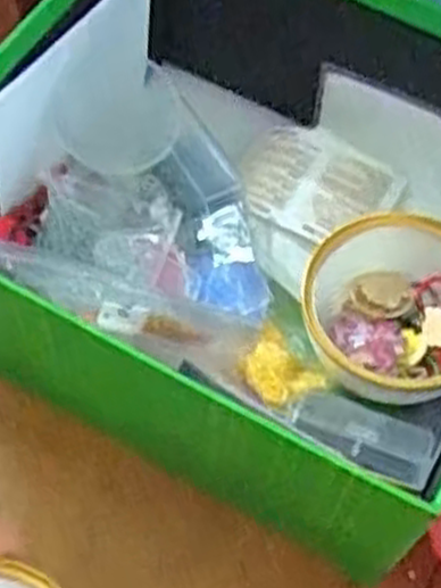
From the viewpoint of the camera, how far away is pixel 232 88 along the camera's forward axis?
57.6 cm

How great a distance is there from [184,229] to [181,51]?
5.57 inches

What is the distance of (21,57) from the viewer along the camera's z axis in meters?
0.464

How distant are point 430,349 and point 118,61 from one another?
0.248m

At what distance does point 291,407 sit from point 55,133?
206mm

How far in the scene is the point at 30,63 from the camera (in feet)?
1.534

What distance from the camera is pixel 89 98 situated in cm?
53.5

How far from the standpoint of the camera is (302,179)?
54.6 cm

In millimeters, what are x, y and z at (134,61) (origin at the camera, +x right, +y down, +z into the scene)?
(-52, -140, 556)

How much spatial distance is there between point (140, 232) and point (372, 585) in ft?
0.715

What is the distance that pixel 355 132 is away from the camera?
546mm

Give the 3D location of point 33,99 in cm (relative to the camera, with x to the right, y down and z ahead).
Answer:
(-9.8, -10.1, 48.2)

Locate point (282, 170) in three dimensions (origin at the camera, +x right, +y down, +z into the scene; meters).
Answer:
(0.037, -0.074, 0.547)

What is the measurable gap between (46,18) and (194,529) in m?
0.273

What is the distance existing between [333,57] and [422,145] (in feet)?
0.233

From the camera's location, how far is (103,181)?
1.610 ft

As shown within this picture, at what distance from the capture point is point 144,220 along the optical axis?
49.3cm

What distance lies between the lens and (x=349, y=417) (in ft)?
1.403
